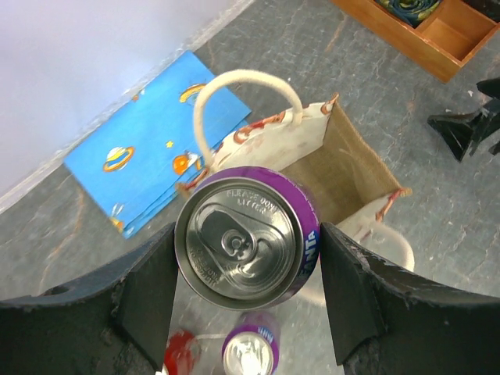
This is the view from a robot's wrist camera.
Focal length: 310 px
- Does the purple Fanta can near (247, 226) measure less than 2.5cm from side to side?
- no
- Figure out whether the blue cloth near (126, 163) or the red can near (183, 353) is nearer the camera. Reply in plain English.
- It looks like the red can is nearer.
